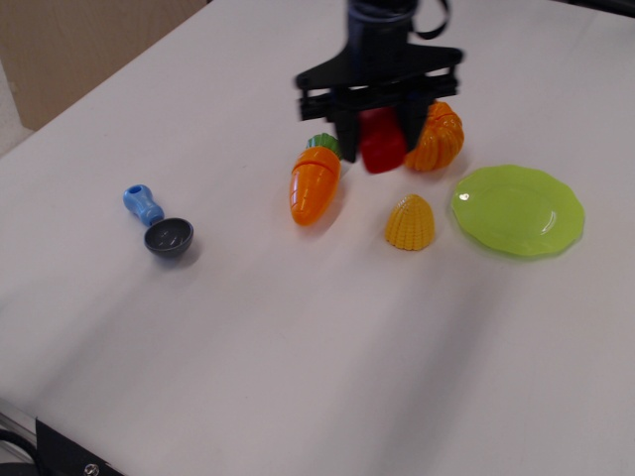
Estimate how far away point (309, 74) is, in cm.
36.9
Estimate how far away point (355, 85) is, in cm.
36.4
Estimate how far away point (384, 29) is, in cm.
32.2
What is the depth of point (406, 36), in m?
0.339
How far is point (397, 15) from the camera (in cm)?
32.2
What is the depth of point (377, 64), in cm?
35.2
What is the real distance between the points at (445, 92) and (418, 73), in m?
0.033
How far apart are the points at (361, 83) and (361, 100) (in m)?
0.020
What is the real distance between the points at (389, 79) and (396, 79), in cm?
0.4
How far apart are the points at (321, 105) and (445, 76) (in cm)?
8.1
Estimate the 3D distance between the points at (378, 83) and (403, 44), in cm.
2.8
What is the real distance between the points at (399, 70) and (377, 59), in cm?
1.7
